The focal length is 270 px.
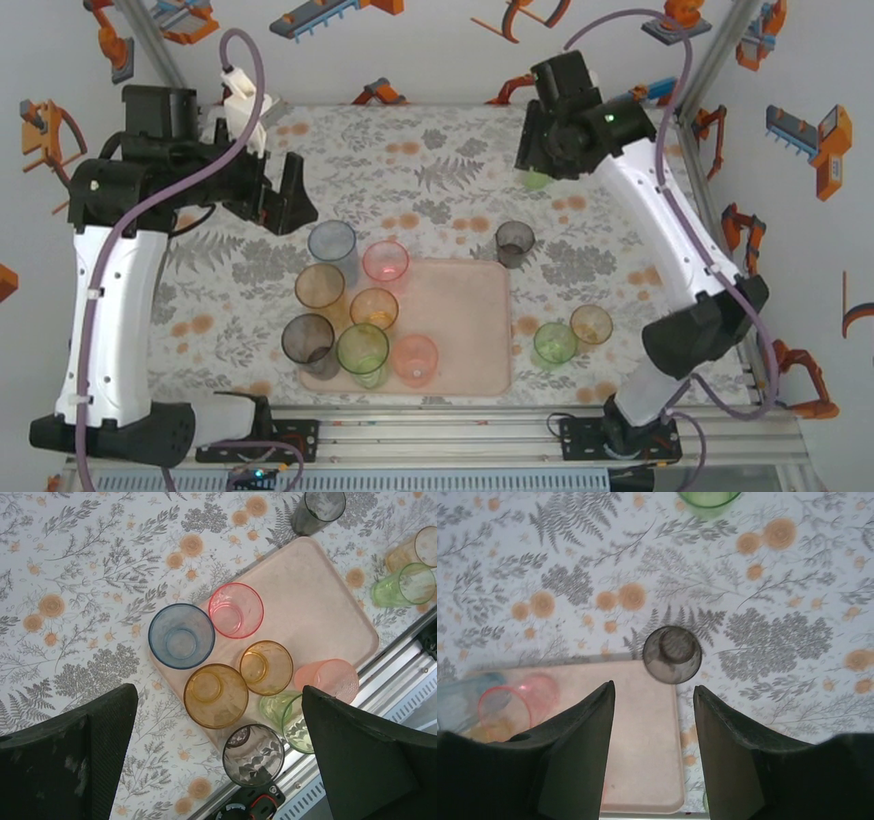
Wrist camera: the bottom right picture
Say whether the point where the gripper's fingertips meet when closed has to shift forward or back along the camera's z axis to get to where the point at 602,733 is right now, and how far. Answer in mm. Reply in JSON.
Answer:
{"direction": "back", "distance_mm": 35}

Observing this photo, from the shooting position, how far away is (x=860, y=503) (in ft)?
1.08

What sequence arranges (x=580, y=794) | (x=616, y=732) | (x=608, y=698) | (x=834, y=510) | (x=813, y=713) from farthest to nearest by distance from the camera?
(x=616, y=732) → (x=813, y=713) → (x=834, y=510) → (x=608, y=698) → (x=580, y=794)

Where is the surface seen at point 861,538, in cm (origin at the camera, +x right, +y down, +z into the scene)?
(25.8, -14.6, 33.6)

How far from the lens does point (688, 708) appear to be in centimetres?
41.9

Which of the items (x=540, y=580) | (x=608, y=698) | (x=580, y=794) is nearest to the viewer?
(x=580, y=794)

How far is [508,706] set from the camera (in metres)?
0.41

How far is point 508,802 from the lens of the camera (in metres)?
0.05

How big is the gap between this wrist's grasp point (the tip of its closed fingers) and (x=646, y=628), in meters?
0.26

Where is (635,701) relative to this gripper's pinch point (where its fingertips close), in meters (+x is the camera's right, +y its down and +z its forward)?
(-0.031, 0.054, 0.279)

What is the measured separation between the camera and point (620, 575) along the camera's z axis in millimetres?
394

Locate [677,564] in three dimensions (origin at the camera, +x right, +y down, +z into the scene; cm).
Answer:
(2.8, -12.7, 37.8)

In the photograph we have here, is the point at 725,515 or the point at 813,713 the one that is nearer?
the point at 725,515

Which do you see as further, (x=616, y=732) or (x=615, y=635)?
(x=616, y=732)

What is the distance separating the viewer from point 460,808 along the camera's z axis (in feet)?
0.12

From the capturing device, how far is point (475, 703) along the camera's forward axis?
1.286 feet

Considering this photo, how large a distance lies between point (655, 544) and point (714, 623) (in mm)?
139

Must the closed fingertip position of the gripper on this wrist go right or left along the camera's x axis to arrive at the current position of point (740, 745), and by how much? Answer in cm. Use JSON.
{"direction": "right", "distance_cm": 2.3}

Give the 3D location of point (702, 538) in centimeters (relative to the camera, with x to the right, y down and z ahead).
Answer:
(6.3, -15.9, 36.6)

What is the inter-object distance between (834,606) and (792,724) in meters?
0.18

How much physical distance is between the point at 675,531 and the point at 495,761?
37.9 cm

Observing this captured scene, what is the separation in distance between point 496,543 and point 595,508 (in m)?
0.17

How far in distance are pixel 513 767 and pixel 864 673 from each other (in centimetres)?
44.7

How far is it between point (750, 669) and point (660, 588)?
0.580 ft

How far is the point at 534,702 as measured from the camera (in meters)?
0.38

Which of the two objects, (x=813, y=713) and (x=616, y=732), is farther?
(x=616, y=732)

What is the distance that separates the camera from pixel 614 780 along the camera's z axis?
467 mm
